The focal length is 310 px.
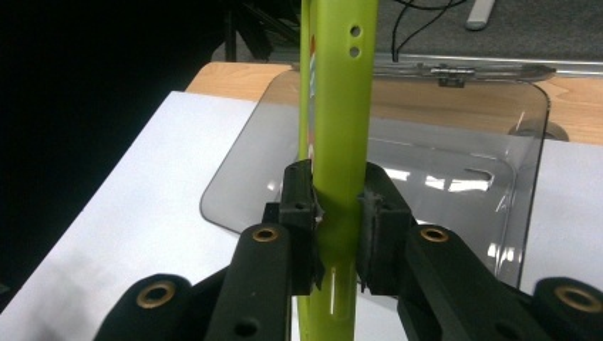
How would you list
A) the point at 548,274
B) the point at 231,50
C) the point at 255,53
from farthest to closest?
the point at 255,53 → the point at 231,50 → the point at 548,274

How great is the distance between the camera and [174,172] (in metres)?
0.448

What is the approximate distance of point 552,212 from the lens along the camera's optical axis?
0.826 ft

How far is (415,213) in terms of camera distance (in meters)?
0.292

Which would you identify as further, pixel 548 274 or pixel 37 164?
pixel 37 164

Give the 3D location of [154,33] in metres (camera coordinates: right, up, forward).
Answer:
(-0.500, 0.467, 1.048)

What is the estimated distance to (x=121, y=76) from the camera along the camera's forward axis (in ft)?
3.001

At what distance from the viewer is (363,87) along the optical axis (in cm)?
7.6

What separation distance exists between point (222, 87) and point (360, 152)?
50.8 centimetres

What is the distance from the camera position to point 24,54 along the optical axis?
68.4cm

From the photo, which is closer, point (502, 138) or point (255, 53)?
point (502, 138)

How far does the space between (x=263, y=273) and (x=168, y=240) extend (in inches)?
14.58

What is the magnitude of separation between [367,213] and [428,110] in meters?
0.306

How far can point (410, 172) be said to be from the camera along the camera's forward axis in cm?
31.5

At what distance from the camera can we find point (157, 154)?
0.485 metres

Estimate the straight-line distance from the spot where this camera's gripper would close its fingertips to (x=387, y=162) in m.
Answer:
0.234

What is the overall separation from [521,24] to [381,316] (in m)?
1.393

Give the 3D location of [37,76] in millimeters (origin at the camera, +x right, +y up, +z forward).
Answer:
(-606, 217, 707)

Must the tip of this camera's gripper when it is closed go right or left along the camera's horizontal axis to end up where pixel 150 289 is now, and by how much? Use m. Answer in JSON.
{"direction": "left", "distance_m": 0.038}

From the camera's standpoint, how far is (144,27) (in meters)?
1.009

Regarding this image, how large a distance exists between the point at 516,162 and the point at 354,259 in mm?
266

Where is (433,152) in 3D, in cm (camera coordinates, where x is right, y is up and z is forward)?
(13.5, 1.8, 31.7)

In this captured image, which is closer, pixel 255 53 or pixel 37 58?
pixel 37 58

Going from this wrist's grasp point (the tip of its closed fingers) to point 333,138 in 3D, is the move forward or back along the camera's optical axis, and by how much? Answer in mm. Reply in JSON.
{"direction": "back", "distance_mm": 32}

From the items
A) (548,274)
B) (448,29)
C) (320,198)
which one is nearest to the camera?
(320,198)

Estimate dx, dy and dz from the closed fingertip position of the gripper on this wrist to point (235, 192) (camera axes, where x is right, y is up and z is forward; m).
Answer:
(-0.072, -0.015, 0.187)

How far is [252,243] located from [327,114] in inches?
1.44
